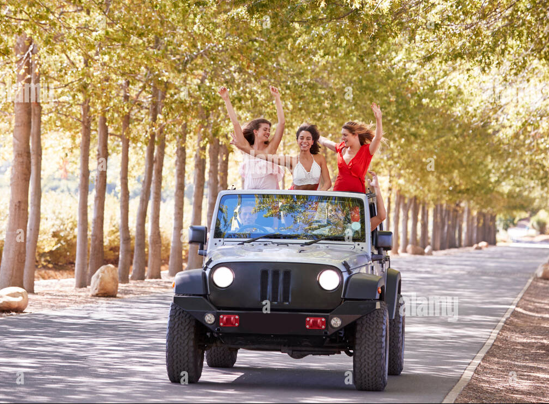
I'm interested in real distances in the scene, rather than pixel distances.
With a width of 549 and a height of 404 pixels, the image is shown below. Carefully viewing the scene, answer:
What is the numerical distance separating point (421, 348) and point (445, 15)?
534 centimetres

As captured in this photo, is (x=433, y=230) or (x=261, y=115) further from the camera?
(x=433, y=230)

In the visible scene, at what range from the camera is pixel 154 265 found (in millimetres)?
28717

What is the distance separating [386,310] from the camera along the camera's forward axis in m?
9.13

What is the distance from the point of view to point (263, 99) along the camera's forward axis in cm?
2495

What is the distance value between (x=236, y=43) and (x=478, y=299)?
941 cm

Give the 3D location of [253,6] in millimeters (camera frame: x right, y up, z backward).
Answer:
(-315, 2957, -14158)

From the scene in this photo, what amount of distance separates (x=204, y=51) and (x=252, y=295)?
41.8ft

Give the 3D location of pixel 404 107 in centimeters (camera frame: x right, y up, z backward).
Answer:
(439, 320, -3155)

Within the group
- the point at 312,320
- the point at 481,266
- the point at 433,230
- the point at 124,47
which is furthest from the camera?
the point at 433,230

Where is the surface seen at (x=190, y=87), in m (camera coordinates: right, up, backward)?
(-1.89, 2.59, -21.10)

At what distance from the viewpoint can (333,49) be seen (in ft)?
71.8

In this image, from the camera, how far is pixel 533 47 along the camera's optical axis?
17036 millimetres

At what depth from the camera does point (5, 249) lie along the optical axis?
19501 millimetres

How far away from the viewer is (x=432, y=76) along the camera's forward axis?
21.4 meters

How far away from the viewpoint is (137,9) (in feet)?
65.3

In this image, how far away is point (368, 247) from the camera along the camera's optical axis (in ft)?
32.6

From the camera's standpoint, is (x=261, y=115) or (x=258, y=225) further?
(x=261, y=115)

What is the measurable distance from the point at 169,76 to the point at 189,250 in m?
8.17

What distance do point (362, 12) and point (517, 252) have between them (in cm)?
6590

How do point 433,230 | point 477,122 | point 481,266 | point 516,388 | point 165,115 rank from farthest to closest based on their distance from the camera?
1. point 433,230
2. point 481,266
3. point 477,122
4. point 165,115
5. point 516,388

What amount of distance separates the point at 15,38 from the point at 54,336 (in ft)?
24.6

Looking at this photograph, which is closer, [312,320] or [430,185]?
[312,320]
